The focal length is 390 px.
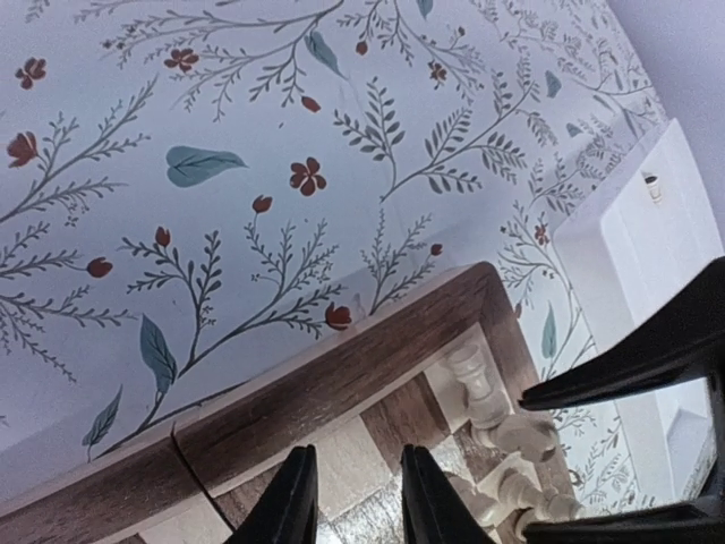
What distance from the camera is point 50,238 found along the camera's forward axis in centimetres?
11.5

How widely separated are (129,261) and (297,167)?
3.09 inches

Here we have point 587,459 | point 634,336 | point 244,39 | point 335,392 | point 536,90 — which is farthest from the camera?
point 536,90

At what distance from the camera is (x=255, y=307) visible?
14.4 centimetres

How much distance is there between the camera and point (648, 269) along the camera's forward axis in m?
0.266

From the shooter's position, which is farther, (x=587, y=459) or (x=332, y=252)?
(x=587, y=459)

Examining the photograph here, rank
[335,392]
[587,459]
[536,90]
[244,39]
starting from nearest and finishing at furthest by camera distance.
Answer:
1. [335,392]
2. [244,39]
3. [587,459]
4. [536,90]

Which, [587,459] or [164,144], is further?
[587,459]

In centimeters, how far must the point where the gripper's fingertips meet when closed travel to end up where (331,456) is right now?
3.2

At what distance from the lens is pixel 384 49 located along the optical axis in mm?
188

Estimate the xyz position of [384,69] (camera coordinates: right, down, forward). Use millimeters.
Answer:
(13, -104, 186)

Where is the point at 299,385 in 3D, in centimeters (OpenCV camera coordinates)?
(-1.9, 3.9, 12.1)

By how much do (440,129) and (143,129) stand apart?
0.475 feet

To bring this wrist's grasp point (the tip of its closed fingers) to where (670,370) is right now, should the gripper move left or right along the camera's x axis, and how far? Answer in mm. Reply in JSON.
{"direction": "right", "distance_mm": 84}

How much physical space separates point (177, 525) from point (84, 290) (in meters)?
0.089

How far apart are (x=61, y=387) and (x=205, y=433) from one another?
0.207ft

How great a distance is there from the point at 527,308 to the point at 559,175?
99 millimetres

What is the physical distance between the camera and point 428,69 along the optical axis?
198mm

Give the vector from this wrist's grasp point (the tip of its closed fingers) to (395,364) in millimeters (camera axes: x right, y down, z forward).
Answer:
(13, -17, 42)

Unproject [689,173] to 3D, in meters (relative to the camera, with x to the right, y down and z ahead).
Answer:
(0.355, -0.100, 0.302)

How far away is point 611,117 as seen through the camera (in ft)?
0.928

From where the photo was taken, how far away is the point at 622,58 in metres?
0.333

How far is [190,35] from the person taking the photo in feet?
0.483

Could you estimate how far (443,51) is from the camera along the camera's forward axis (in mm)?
206

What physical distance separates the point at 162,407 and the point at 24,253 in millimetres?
81

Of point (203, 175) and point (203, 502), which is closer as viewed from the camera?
point (203, 502)

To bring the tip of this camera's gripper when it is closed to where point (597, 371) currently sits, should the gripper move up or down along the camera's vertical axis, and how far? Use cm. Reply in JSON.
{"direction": "up", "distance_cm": 2.1}
